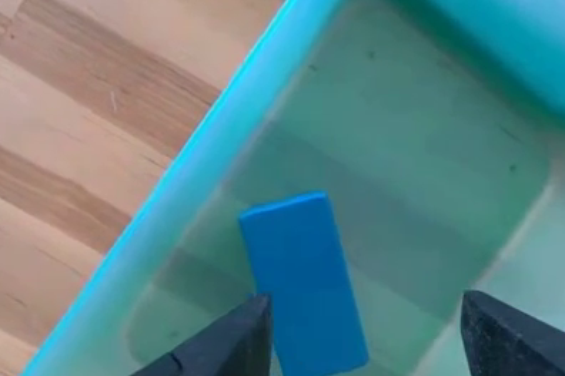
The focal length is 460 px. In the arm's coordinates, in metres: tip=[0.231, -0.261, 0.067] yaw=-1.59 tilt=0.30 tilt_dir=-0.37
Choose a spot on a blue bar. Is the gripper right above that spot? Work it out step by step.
Blue bar: pixel (301, 288)
Spot straight below the gripper: (343, 276)
Gap right in the image ≈ -0.015 m
Gap up in the image ≈ -0.004 m
Image right, in the arm's axes = (cos(yaw), sin(yaw)) = (cos(-1.59), sin(-1.59)) = (-0.019, -1.000)
Image up, in the arm's axes = (-sin(yaw), cos(yaw)) = (1.000, -0.019)
Move = gap right * image right + gap up * image up = -0.015 * (-0.019, -1.000) + (-0.004) * (1.000, -0.019) = (-0.004, 0.015) m
New position = tip + move = (0.231, -0.261) + (-0.004, 0.015) = (0.227, -0.246) m
Distance to move = sqrt((-0.004)^2 + 0.015^2) = 0.016 m
Lined up (within 0.02 m)? 0.016 < 0.02, so yes
